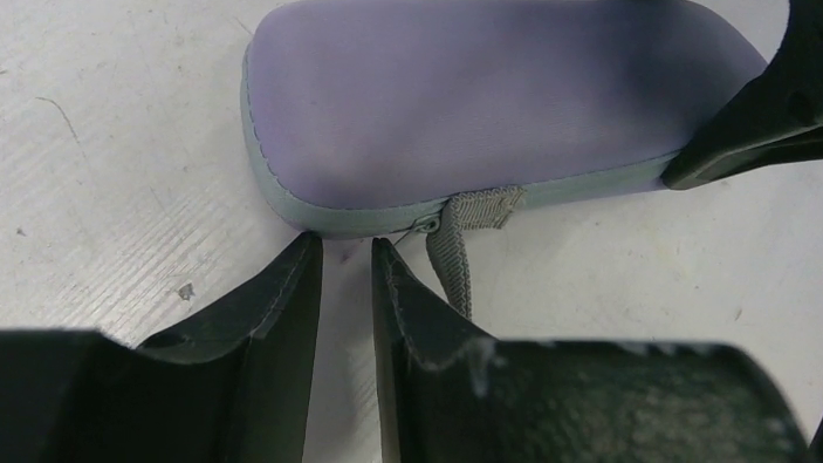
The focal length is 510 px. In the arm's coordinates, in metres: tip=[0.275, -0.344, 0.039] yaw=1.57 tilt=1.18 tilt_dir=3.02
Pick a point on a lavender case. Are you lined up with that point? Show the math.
Lavender case: at (422, 100)
Where the gripper would land if lowered vertically: (345, 245)
Offset right in the picture ≈ 0.013 m
Offset up in the picture ≈ 0.034 m
Picture right, in the arm's axes = (cos(yaw), sin(yaw)) = (cos(1.57), sin(1.57)) = (0.001, 1.000)
Picture up, in the arm's axes = (-sin(yaw), cos(yaw)) = (-1.000, 0.001)
Move = offset right × picture right + offset up × picture up = 0.013 × (0.001, 1.000) + 0.034 × (-1.000, 0.001) = (-0.034, 0.013) m
Goal = tip + move = (0.275, -0.344) + (-0.034, 0.013) = (0.241, -0.331) m
Distance to move = √((-0.034)² + 0.013²) = 0.036 m
Lined up (within 0.02 m)? 0.036 ≥ 0.02, so no
